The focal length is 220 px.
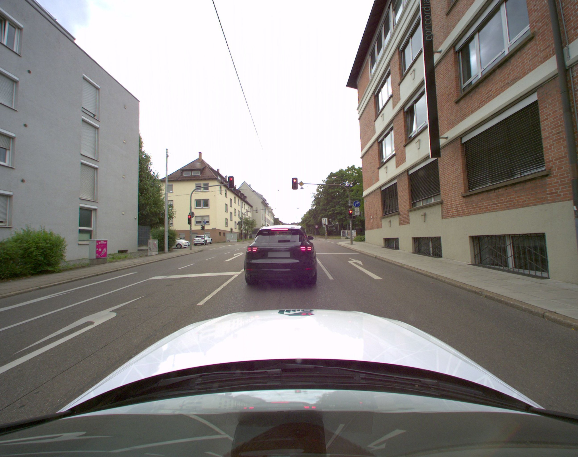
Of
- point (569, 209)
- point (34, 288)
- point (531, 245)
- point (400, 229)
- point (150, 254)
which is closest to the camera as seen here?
point (569, 209)

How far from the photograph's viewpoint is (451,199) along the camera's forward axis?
889 centimetres

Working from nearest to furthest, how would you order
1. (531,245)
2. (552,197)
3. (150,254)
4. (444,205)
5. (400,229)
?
(552,197) → (531,245) → (444,205) → (400,229) → (150,254)

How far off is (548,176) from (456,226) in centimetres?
334

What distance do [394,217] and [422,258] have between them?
5.06 meters

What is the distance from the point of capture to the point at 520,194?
6173 millimetres

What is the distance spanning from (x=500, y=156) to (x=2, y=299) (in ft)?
50.1

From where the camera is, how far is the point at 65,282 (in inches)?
305

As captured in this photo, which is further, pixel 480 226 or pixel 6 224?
pixel 6 224

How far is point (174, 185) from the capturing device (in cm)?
3797

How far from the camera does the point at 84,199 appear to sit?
13.5 m

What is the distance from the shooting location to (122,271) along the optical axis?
9.99m

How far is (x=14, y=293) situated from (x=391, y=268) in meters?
12.3

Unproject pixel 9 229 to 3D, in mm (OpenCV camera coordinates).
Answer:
(-12937, 97, 9878)

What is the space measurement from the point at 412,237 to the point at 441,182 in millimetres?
3509

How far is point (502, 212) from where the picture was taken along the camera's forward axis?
6.68 m

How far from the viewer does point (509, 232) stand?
21.3ft

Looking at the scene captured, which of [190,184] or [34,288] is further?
[190,184]

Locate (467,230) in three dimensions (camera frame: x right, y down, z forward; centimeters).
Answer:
(649, 11, 807)

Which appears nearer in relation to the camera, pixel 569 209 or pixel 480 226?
pixel 569 209

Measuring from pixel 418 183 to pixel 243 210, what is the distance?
164ft

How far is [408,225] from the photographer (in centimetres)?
1225

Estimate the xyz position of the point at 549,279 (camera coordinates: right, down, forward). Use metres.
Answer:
(6.37, 1.29, 5.38)
